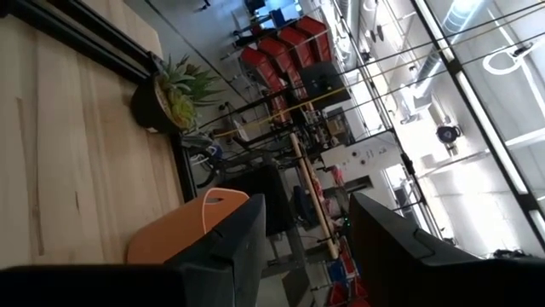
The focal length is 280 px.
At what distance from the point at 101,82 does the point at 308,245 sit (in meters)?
2.692

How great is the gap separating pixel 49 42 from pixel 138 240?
0.261m

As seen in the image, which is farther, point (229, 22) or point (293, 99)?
point (229, 22)

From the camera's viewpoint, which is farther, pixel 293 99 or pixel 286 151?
pixel 293 99

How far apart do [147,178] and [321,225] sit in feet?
7.380

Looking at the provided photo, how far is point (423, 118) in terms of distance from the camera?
4014mm

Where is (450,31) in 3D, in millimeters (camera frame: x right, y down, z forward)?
(2005, -1409, 3121)

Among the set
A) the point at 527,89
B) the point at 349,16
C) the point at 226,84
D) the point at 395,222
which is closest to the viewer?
the point at 395,222

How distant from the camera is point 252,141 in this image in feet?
10.619

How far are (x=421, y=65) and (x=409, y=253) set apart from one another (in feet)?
14.254

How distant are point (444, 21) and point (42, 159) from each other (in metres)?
3.886

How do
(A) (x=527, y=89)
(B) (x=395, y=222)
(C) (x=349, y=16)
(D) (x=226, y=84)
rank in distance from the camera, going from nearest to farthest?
(B) (x=395, y=222)
(A) (x=527, y=89)
(D) (x=226, y=84)
(C) (x=349, y=16)

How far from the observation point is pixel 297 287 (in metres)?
3.865

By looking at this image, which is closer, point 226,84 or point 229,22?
point 226,84

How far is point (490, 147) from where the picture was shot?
3.030 metres

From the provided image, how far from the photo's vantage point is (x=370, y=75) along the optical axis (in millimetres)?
4187

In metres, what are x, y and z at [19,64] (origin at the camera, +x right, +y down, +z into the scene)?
(-0.265, -0.094, 0.284)

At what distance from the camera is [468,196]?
3.741 meters

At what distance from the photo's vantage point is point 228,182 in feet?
8.488

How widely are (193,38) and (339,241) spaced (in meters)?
2.881

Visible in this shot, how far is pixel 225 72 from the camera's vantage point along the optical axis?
160.70 inches

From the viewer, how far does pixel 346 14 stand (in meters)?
4.408

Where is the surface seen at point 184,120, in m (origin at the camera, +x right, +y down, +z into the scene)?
(-0.142, -0.054, 0.431)
